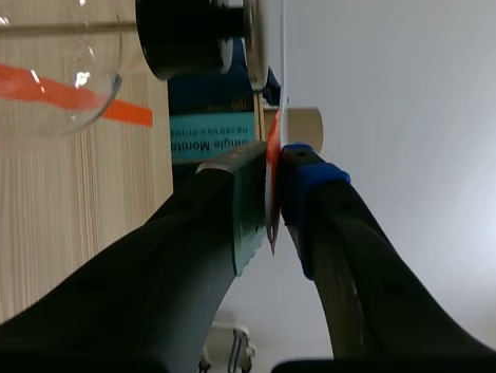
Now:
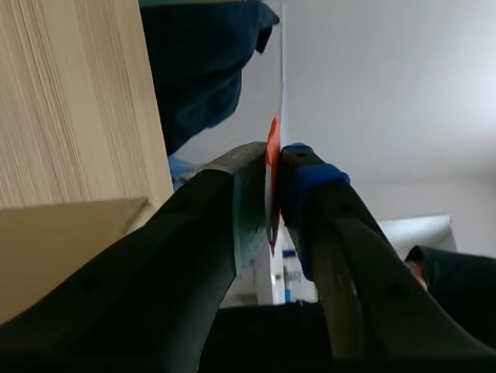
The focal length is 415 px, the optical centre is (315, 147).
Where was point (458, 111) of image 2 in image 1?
[470, 256]
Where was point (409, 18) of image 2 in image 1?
[415, 167]
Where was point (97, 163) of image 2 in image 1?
hidden
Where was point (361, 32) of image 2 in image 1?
[369, 179]
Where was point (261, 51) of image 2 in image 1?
hidden
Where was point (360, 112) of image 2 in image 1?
hidden
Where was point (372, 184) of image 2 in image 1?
hidden
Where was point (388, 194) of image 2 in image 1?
hidden
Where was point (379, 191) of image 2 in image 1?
hidden
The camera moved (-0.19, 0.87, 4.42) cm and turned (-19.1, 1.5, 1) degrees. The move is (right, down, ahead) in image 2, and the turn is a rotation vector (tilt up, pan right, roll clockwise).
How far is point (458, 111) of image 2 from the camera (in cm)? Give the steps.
In image 1: (470, 256)
Lens distortion: small
Corrected for the turn = (470, 256) rotated by (19.1, -1.5, -1) degrees = (454, 112)
Shift in x = 454 - 458 = -4 px, too small to triangulate
Depth by eye ≈ 175.0 cm
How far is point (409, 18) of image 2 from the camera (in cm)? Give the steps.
In image 1: (415, 167)
Lens distortion: small
Corrected for the turn = (415, 167) rotated by (19.1, -1.5, -1) degrees = (406, 24)
Shift in y = 24 - 18 = 6 px, too small to triangulate
Depth by eye ≈ 124.6 cm
